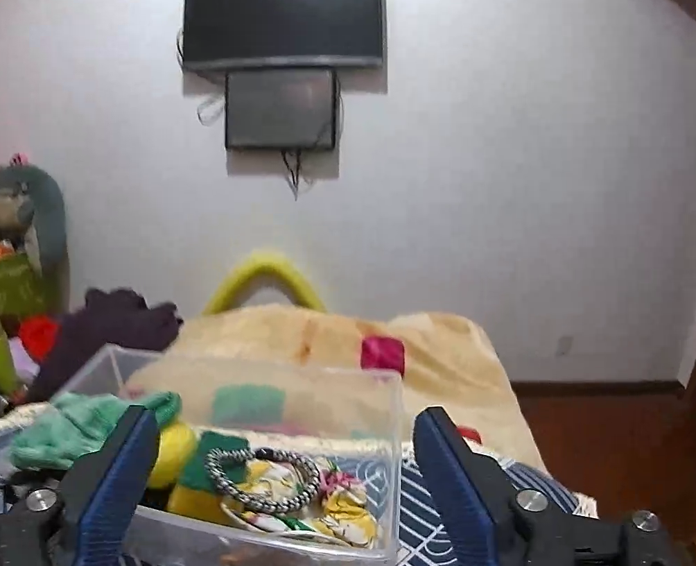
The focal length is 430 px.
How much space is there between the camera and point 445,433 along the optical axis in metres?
0.105

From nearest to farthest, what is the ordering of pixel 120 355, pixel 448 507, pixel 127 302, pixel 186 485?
pixel 448 507 < pixel 186 485 < pixel 120 355 < pixel 127 302

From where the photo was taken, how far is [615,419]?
160.7 cm

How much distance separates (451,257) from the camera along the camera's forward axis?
161.3cm

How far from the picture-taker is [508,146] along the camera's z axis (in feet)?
4.882

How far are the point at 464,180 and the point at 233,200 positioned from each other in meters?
0.865

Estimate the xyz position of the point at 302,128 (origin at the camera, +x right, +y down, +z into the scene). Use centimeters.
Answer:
(-14.4, -53.4, 141.3)

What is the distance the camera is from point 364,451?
335 mm

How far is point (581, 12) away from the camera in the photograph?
131.5 cm

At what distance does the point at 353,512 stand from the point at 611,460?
165.5 cm

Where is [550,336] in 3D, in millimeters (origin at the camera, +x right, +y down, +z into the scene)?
(885, 216, 1704)

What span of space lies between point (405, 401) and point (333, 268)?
964 millimetres

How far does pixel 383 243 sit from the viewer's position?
5.243 feet

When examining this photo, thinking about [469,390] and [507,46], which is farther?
[507,46]

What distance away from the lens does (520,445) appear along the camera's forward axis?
2.078 feet

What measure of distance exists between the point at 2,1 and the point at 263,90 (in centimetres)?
153.4

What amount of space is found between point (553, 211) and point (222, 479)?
1659 millimetres

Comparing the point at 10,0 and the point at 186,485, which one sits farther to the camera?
the point at 10,0

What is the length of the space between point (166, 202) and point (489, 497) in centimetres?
168.3

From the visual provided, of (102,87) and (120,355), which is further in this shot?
(102,87)

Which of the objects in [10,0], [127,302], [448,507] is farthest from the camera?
[10,0]

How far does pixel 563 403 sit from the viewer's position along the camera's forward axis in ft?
5.679

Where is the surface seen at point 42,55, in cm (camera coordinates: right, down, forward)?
(-128.8, -104.9, 134.1)
